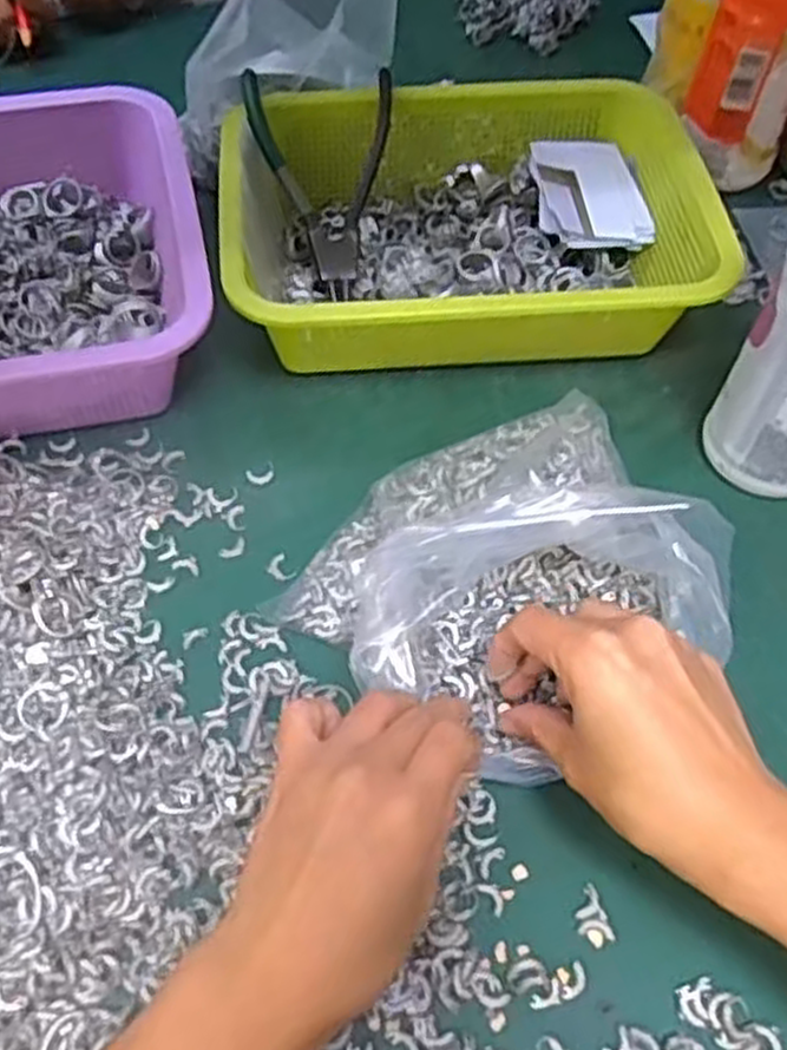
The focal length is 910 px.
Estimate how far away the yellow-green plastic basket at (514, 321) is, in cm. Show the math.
Opposite edges: (217, 245), (729, 216)
Real size: about 30.0 cm
Size in the image = sqrt((729 - 217)^2 + (245 - 216)^2) = 513 px
Distance = focal length * real size / size in the image = 910 * 30.0 / 513 = 53.2 cm
